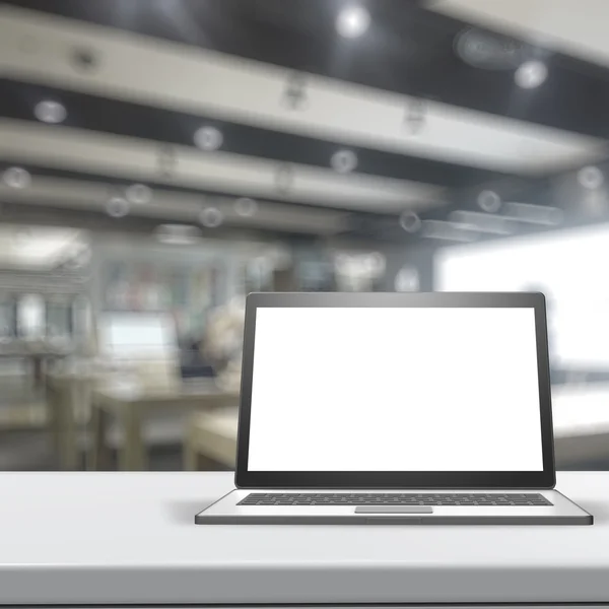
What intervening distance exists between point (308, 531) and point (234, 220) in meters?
4.15

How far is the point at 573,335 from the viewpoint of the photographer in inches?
229

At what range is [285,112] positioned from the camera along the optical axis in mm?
3953

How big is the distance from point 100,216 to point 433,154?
223 centimetres

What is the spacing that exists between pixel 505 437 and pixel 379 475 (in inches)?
5.2

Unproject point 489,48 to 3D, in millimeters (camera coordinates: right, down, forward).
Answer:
(876, -1212, 3277)

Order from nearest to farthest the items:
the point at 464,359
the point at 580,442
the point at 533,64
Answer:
1. the point at 464,359
2. the point at 580,442
3. the point at 533,64

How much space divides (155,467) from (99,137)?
1856 millimetres

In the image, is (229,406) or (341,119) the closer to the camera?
(229,406)

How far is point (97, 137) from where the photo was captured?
390 cm

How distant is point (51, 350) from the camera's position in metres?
3.98

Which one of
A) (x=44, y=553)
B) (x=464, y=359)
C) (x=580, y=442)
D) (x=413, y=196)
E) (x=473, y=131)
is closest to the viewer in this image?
(x=44, y=553)

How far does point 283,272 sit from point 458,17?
6.31 feet

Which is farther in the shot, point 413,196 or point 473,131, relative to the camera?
point 413,196

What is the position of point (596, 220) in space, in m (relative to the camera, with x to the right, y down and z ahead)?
(2.30, -0.66, 5.46)

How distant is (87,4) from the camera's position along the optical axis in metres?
2.78

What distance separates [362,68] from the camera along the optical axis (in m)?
3.32

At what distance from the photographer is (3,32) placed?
3014 mm

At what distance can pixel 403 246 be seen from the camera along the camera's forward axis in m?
5.22

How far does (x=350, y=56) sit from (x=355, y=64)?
0.19ft

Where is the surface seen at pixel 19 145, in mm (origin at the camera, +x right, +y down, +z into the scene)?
(-1633, -911, 3975)

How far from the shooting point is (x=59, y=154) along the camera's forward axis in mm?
4117
